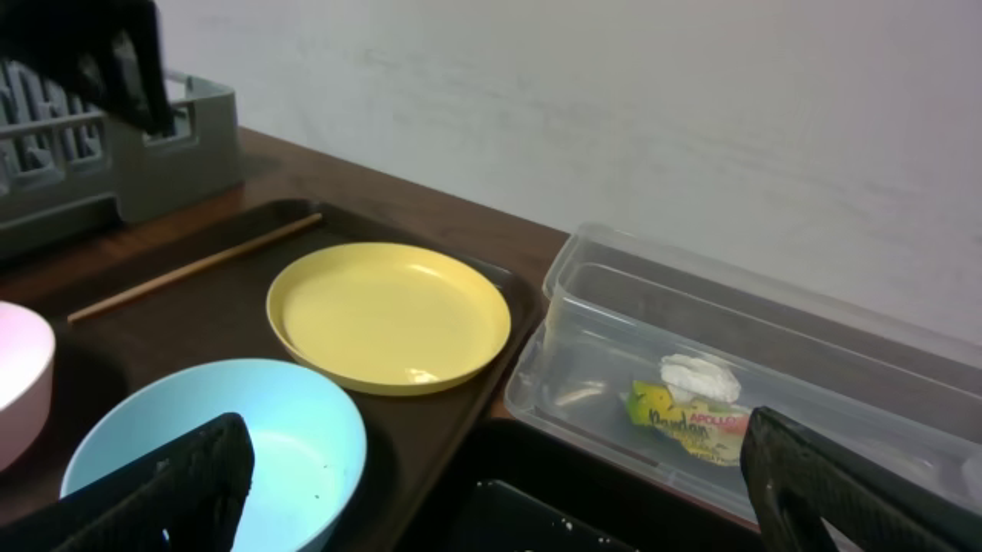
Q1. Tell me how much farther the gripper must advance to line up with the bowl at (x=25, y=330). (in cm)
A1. 15.2 cm

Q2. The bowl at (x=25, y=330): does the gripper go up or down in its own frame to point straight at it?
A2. down

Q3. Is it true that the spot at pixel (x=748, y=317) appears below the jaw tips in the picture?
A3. no

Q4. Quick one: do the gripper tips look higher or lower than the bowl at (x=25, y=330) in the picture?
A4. lower

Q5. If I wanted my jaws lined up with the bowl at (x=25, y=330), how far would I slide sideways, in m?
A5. 0.245 m left

